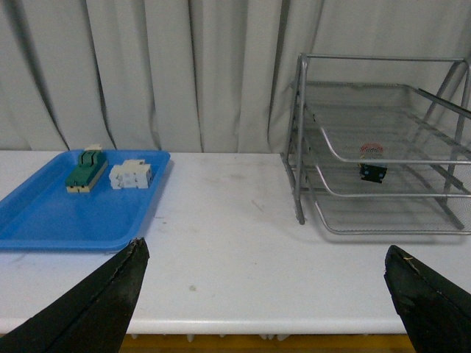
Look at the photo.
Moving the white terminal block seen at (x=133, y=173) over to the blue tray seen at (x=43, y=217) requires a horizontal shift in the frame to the left.
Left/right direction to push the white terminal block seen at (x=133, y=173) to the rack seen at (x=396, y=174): right.
